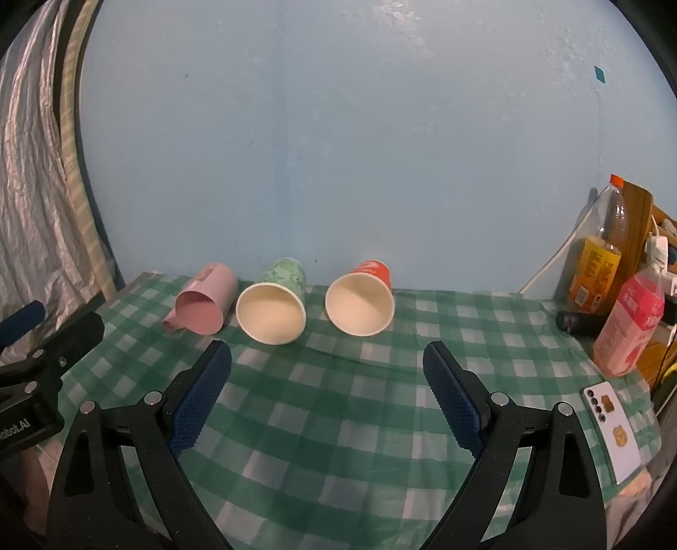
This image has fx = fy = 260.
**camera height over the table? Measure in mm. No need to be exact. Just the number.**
233

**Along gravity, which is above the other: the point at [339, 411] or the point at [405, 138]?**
point at [405, 138]

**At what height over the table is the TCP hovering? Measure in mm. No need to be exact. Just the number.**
138

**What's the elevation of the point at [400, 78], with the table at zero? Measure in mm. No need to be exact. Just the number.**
334

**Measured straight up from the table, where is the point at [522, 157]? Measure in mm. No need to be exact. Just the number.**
248

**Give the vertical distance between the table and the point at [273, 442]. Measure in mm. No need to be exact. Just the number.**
0

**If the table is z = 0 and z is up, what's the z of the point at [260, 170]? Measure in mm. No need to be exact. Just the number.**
194

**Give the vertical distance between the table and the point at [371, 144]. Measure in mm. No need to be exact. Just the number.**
232

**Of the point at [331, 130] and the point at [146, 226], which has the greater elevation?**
point at [331, 130]

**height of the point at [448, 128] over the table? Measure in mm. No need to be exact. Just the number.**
267

